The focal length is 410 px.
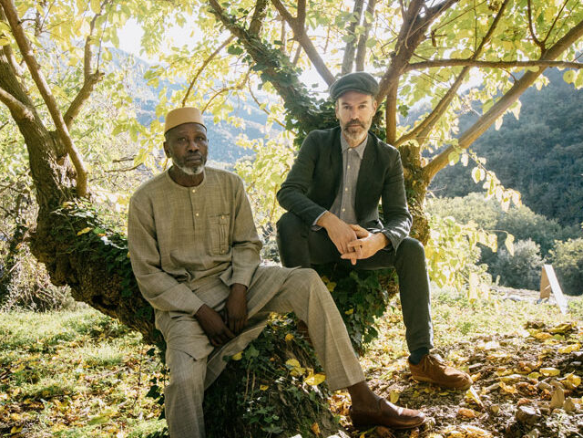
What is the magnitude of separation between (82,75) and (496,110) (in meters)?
9.37

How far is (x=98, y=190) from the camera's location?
4710 mm

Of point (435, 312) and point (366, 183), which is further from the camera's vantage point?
point (435, 312)

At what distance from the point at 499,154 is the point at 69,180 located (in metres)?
52.4

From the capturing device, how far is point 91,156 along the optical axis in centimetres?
988

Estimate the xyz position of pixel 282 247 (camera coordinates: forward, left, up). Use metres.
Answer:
(2.82, 0.06, -0.20)

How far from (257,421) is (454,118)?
5.02m

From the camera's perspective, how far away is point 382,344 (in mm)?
5062

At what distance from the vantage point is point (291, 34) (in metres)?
7.01

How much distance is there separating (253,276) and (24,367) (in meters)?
4.83

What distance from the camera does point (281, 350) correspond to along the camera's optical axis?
2.44m

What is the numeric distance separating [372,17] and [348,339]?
4080mm

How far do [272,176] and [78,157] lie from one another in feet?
8.06

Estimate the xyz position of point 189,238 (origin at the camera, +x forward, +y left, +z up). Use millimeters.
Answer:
(2566, 641, -122)

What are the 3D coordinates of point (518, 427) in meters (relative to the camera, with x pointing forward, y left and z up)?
(2.14, -1.15, -1.06)

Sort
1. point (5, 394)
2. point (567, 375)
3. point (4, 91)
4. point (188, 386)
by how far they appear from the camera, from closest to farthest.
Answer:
point (188, 386), point (567, 375), point (4, 91), point (5, 394)

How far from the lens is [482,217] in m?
39.3

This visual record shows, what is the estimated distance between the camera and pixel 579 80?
4.04 meters

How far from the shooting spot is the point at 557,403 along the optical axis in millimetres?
2196

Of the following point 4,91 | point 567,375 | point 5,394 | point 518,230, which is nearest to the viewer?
point 567,375

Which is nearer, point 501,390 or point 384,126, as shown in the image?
point 501,390

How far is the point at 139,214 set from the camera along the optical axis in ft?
8.14
